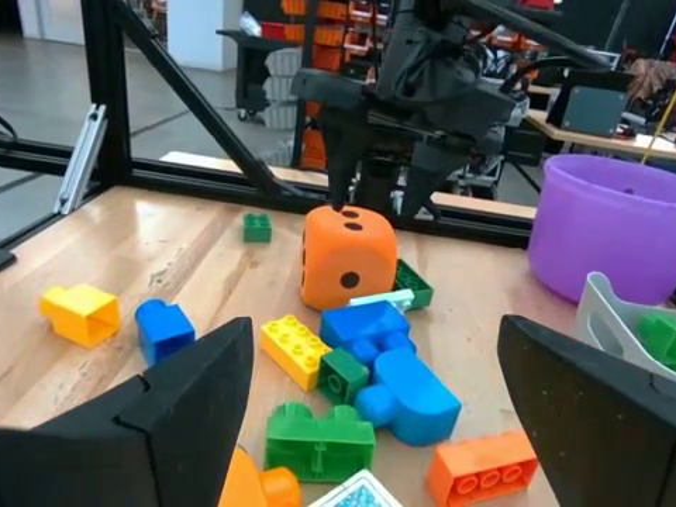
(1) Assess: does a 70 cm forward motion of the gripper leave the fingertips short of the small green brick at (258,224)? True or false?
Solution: False.
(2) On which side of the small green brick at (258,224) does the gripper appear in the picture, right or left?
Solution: Right.
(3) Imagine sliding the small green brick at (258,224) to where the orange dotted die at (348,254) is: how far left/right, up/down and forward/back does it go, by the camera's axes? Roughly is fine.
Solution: Right 10 cm, down 3 cm and back 14 cm.
